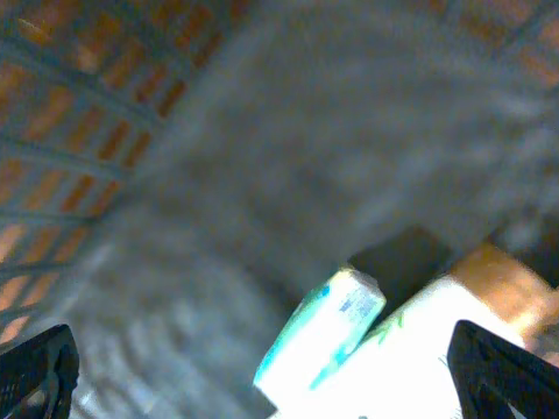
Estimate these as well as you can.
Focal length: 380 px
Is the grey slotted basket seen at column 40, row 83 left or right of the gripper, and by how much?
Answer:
About 3.6 in left, I think.
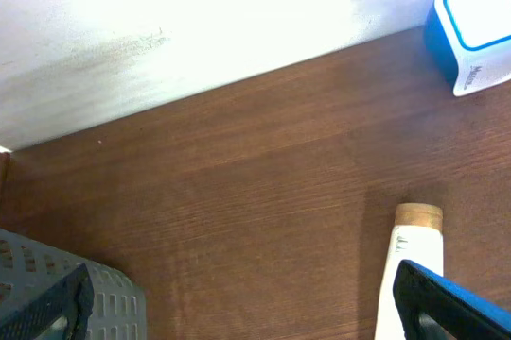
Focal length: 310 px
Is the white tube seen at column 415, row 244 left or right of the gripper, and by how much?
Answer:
About 7.3 in right, I think.
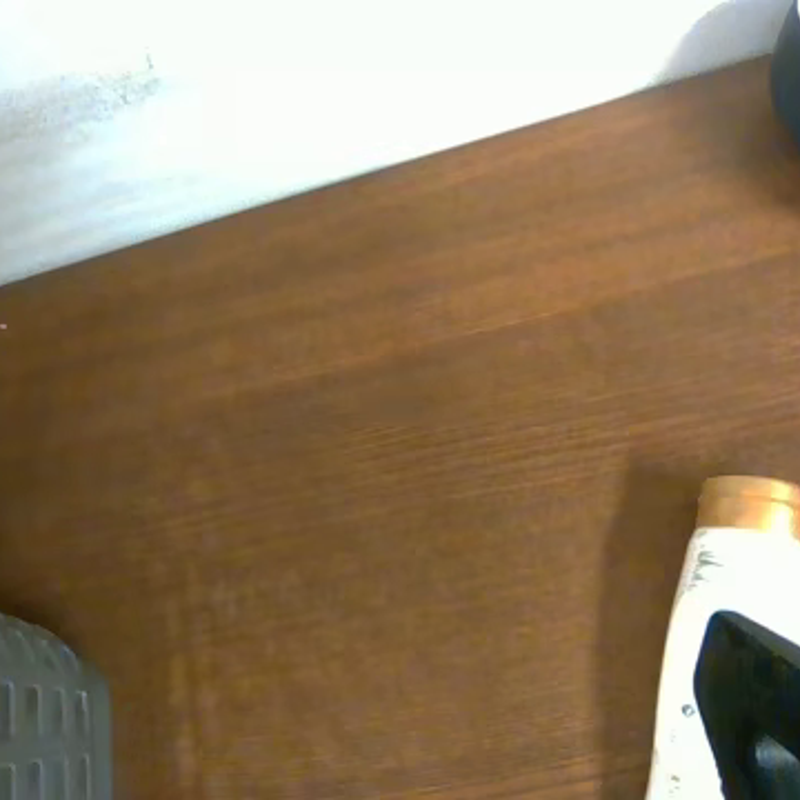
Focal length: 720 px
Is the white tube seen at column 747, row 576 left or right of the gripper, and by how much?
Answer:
About 7.2 in right, I think.
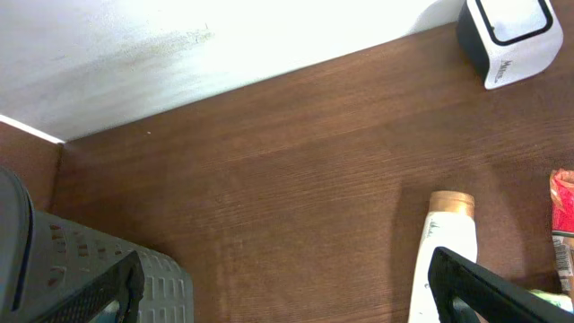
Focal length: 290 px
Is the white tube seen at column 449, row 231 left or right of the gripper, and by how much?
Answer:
About 7.3 in right, I think.
